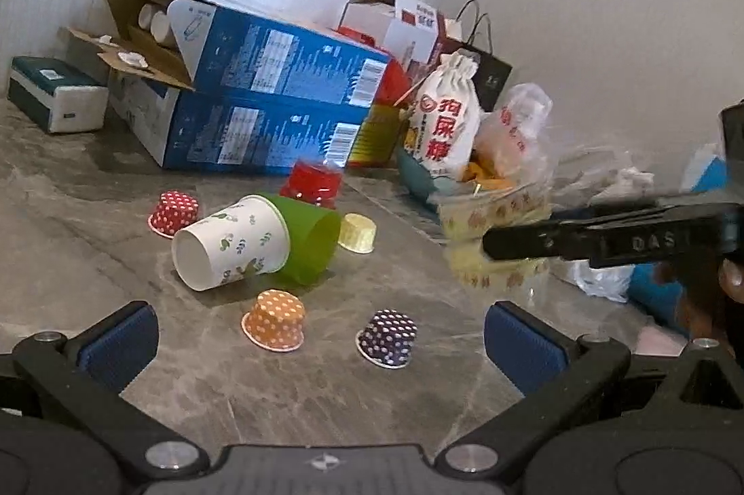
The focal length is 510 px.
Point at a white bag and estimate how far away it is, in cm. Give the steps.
Location: (447, 114)
Edge pixels: (414, 105), (478, 123)
Size in the image = sqrt((478 - 414)**2 + (123 - 105)**2) = 66 px
Actual size ~ 10.1 cm
Depth = focal length * actual size / size in the image = 510 * 10.1 / 66 = 78.0 cm
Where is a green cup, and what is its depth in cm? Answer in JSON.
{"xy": [314, 228], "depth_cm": 43.4}
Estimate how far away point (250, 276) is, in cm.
41.3
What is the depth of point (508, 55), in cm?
113.0
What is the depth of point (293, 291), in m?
0.441
